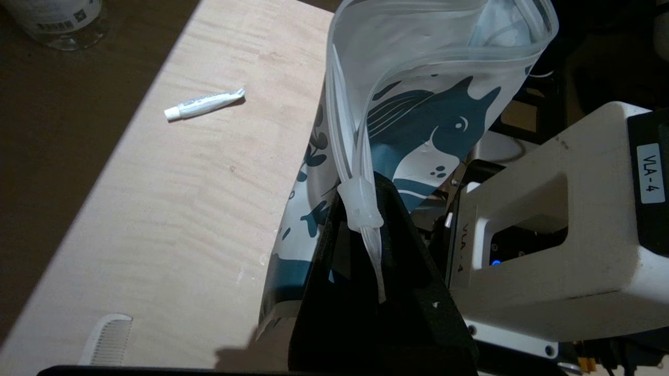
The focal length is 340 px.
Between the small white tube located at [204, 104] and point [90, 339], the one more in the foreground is point [90, 339].
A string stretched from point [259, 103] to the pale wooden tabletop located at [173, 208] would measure 12.6 centimetres.
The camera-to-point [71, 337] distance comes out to 23.7 centimetres.
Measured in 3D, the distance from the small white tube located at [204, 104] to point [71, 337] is 20.4 centimetres.
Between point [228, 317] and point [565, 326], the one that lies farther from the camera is point [565, 326].
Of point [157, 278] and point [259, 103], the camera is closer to point [157, 278].
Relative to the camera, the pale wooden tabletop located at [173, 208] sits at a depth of 27.9 centimetres.
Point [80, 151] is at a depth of 28.0 centimetres.
